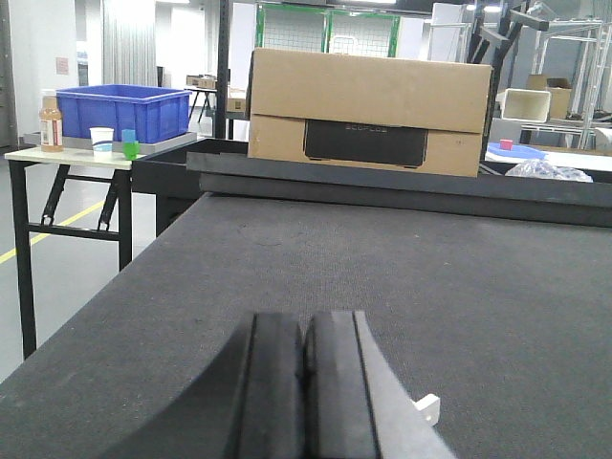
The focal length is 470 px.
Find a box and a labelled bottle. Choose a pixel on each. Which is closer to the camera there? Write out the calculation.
Box: at (335, 109), depth ≈ 94.1 cm
Labelled bottle: at (50, 115), depth ≈ 144.7 cm
Depths: 94.1 < 144.7
Closer to the camera: box
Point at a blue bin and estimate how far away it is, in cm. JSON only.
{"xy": [151, 110], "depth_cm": 156.4}
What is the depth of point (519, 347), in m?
0.473
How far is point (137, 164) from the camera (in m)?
1.372
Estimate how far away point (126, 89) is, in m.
1.907
